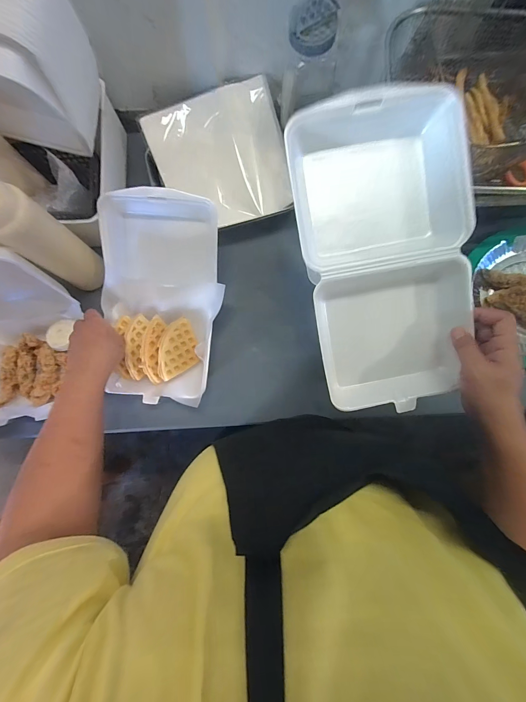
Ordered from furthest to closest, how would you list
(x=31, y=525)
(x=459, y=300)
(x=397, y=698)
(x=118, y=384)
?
(x=118, y=384) → (x=459, y=300) → (x=31, y=525) → (x=397, y=698)

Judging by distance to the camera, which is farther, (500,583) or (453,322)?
(453,322)

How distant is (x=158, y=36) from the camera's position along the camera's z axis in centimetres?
45.6

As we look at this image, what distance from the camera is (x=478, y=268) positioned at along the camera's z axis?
0.528 meters

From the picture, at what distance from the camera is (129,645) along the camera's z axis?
0.153 m

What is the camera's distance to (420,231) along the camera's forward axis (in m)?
0.358

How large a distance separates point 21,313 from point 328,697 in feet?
2.165

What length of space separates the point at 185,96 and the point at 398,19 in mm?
359

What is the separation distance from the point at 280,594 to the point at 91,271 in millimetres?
551

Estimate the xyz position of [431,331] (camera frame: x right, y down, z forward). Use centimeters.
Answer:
(22.1, -2.6, 38.4)

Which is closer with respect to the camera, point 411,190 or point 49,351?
point 411,190

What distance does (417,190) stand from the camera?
0.357m

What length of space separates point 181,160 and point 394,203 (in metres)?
0.402

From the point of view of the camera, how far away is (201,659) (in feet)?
0.477

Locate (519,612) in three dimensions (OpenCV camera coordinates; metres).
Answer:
(0.151, 0.154, 0.173)

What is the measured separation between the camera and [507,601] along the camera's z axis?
0.585 ft

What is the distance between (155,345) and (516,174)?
655 mm

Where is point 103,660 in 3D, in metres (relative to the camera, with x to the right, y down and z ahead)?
(-0.080, 0.154, 0.147)

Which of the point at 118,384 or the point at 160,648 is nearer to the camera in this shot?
the point at 160,648

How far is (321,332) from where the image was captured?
35.5 centimetres

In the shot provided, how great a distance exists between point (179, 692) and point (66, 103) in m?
0.580

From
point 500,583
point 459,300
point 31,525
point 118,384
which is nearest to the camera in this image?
point 500,583

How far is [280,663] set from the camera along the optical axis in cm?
14.4
